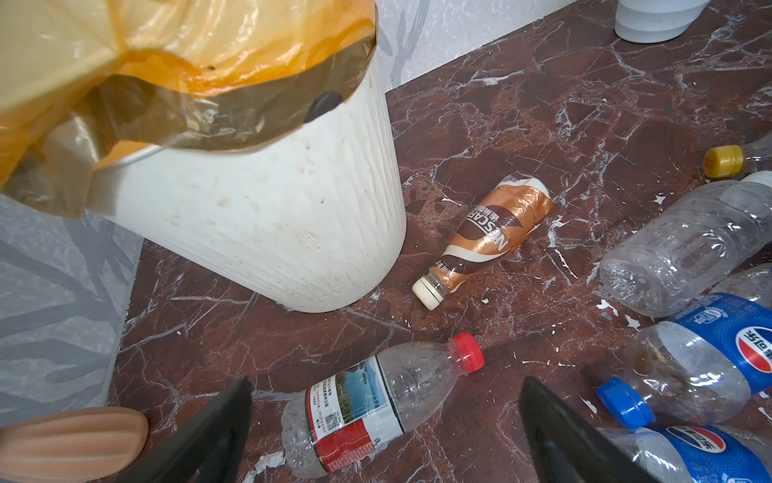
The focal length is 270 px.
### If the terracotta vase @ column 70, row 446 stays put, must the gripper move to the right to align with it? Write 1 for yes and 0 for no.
0

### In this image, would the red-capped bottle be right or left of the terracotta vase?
right

